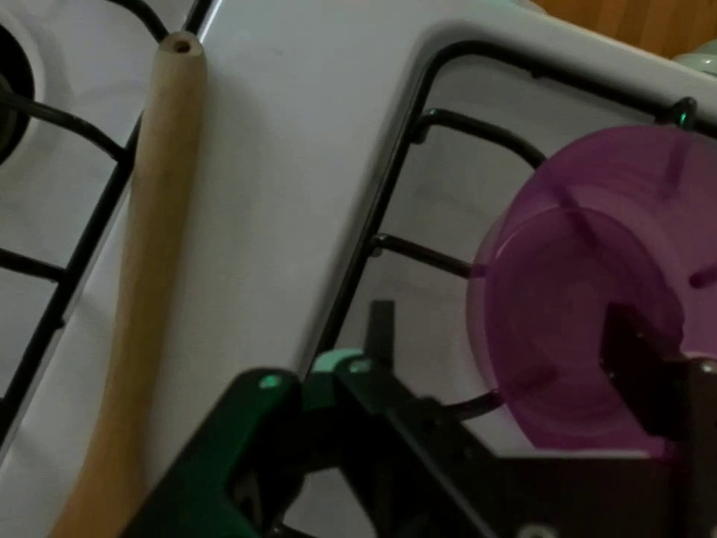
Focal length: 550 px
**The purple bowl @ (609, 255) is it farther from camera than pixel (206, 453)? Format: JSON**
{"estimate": true}

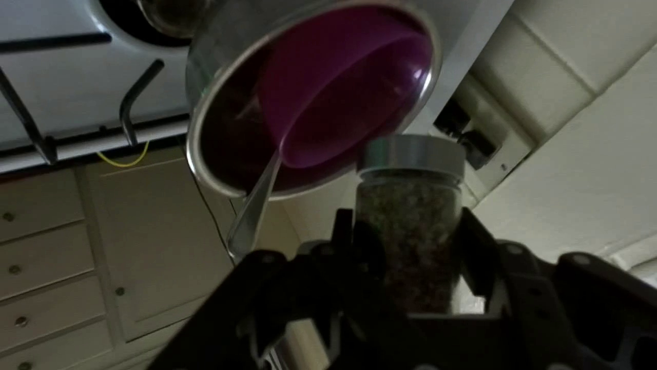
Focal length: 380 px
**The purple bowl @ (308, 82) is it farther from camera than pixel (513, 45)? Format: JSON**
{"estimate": false}

